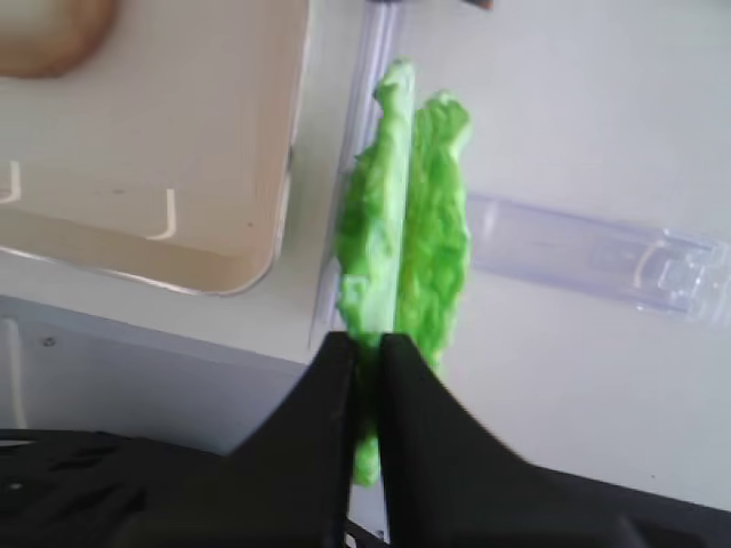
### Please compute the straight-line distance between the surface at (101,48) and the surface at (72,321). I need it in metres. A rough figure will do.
Close to 0.38 metres.

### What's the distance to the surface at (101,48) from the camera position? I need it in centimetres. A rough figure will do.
Close to 23 centimetres.

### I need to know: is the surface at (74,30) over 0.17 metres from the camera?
yes

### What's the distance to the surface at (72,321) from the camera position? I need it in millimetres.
It's roughly 541 millimetres from the lens.

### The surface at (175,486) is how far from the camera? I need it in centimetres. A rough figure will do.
Estimated at 47 centimetres.

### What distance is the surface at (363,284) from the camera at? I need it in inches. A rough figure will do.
4 inches from the camera.

